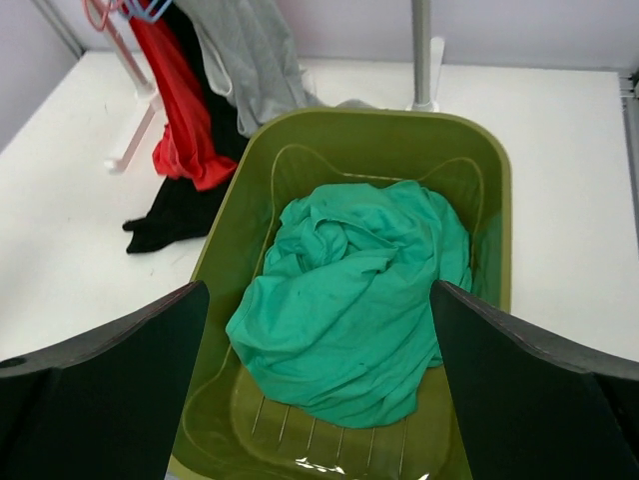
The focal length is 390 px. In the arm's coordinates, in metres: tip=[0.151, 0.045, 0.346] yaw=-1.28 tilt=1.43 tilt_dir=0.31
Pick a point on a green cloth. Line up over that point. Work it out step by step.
Green cloth: at (331, 330)
Where the gripper would land: (362, 408)
Error right in the image: about -0.025 m
Error up in the image: about 0.072 m
Image right, in the arm's axes = (cos(yaw), sin(yaw)) = (cos(-1.28), sin(-1.28)) = (0.287, -0.958)
Image up, in the arm's axes = (-sin(yaw), cos(yaw)) = (0.958, 0.287)
Move = error right * image right + error up * image up = -0.025 * (0.287, -0.958) + 0.072 * (0.958, 0.287) = (0.062, 0.045) m
Goal = tip + move = (0.151, 0.045) + (0.062, 0.045) = (0.213, 0.090) m
Length of the move = sqrt(0.062^2 + 0.045^2) = 0.077 m
Lined up before the move (within 0.02 m)? 0.077 >= 0.02, so no
